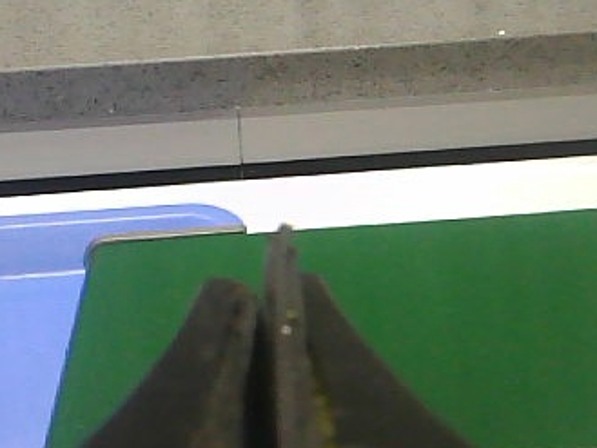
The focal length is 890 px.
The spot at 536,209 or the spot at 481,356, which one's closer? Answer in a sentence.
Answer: Between the spot at 536,209 and the spot at 481,356, the nearer to the camera turns out to be the spot at 481,356.
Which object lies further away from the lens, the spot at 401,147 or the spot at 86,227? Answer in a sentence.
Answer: Of the spot at 401,147 and the spot at 86,227, the one farther from the camera is the spot at 401,147.
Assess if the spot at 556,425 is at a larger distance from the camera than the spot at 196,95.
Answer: No.
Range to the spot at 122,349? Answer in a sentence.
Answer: The image puts the spot at 122,349 at a depth of 360 mm.
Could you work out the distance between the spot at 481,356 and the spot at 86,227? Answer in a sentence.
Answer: The Euclidean distance from the spot at 481,356 to the spot at 86,227 measures 243 mm.
